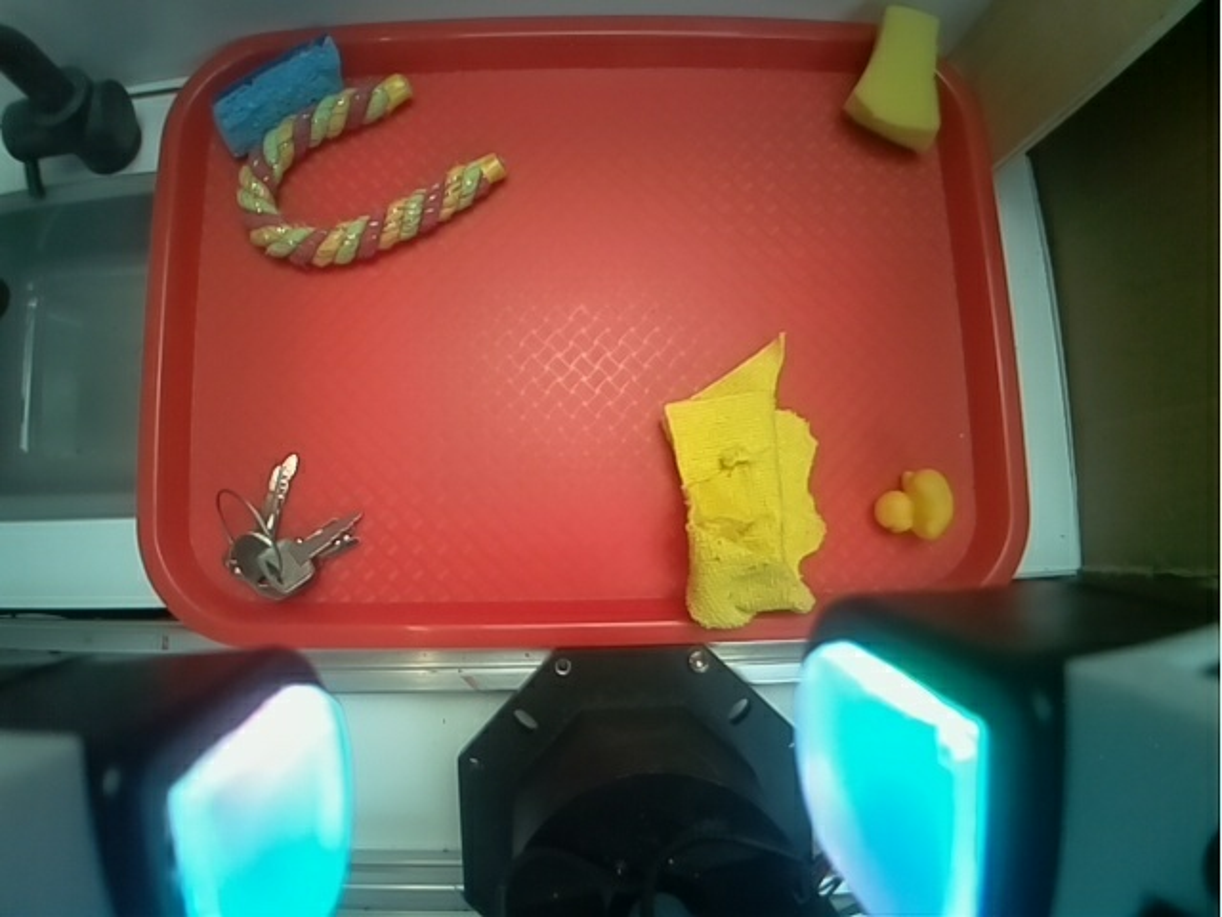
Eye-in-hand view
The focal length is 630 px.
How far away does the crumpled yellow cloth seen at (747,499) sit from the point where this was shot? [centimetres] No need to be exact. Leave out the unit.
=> 28
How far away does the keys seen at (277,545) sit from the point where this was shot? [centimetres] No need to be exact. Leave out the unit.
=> 28
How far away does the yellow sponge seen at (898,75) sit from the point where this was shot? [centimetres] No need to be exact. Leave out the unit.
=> 29
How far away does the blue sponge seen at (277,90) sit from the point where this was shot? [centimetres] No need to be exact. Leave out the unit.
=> 29
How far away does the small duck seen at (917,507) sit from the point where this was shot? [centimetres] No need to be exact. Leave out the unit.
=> 29
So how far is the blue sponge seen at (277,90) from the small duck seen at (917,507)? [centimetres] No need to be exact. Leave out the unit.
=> 36
